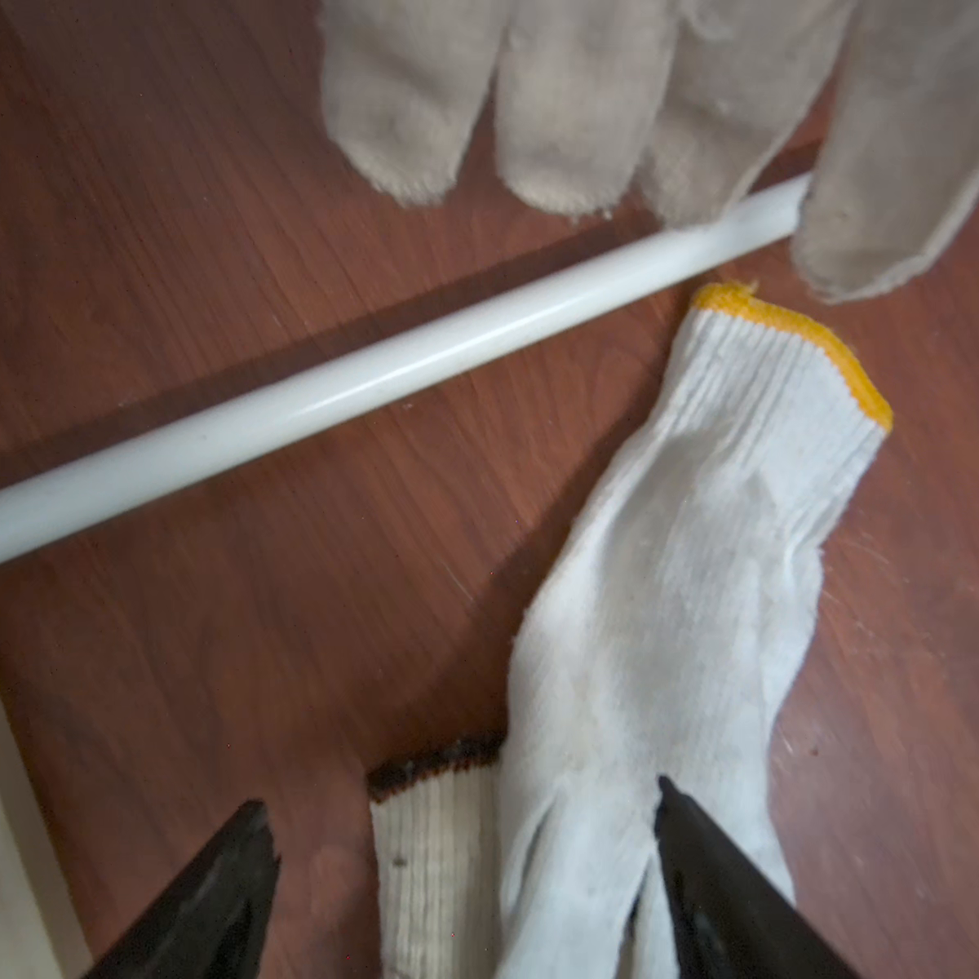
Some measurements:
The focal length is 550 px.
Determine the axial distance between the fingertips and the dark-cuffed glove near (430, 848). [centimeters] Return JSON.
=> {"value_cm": 1.7}
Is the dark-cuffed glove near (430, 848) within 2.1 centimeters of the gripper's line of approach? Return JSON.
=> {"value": false}
